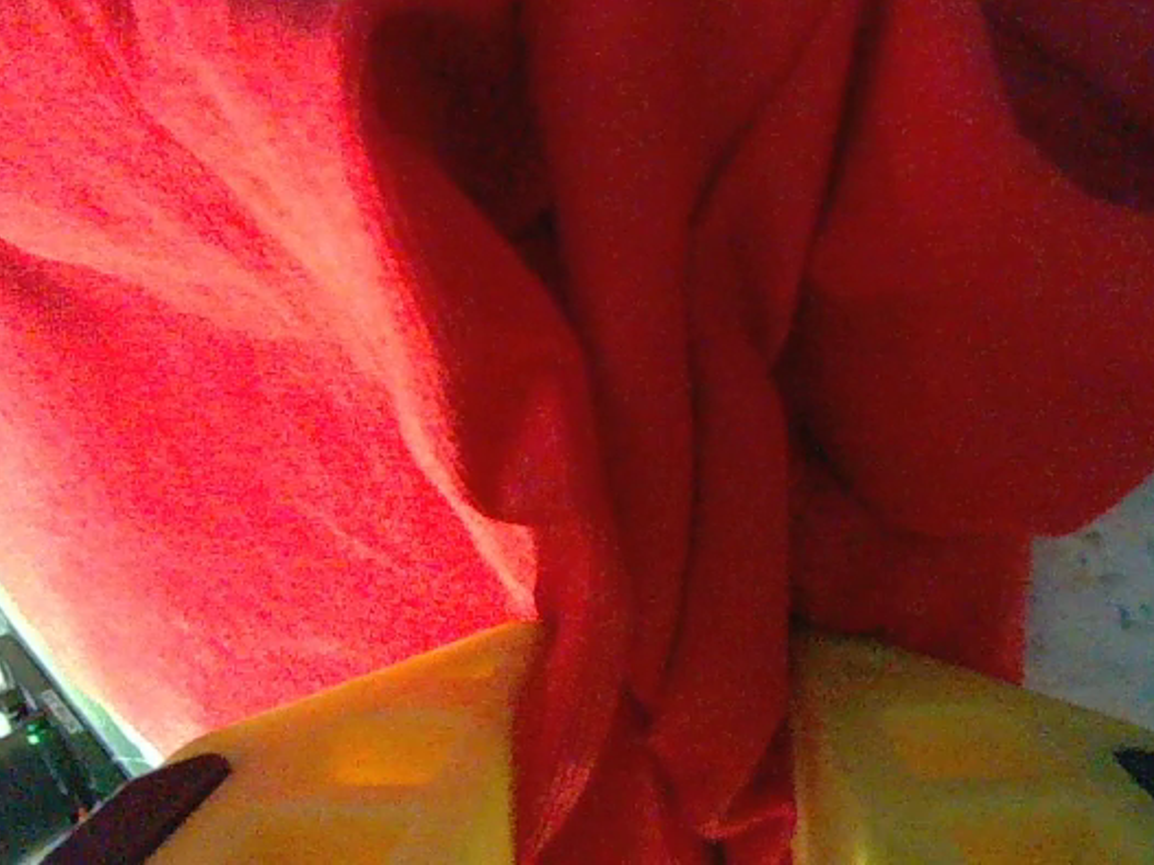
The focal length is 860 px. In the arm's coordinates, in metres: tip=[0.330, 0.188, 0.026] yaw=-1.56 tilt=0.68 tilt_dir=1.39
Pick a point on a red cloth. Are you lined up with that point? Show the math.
Red cloth: pixel (655, 235)
Spot straight below the gripper: (664, 666)
Gap right in the picture ≈ 0.009 m
Gap up in the picture ≈ 0.051 m
Picture right, in the arm's axes = (cos(yaw), sin(yaw)) = (cos(-1.56), sin(-1.56)) = (0.011, -1.000)
Picture up, in the arm's axes = (-sin(yaw), cos(yaw)) = (1.000, 0.011)
Move = gap right * picture right + gap up * picture up = 0.009 * (0.011, -1.000) + 0.051 * (1.000, 0.011) = (0.051, -0.008) m
Target = tip + move = (0.330, 0.188) + (0.051, -0.008) = (0.381, 0.180) m
Length of the move = sqrt(0.051^2 + (-0.008)^2) = 0.052 m
Lined up (within 0.02 m)? 0.052 >= 0.02, so no
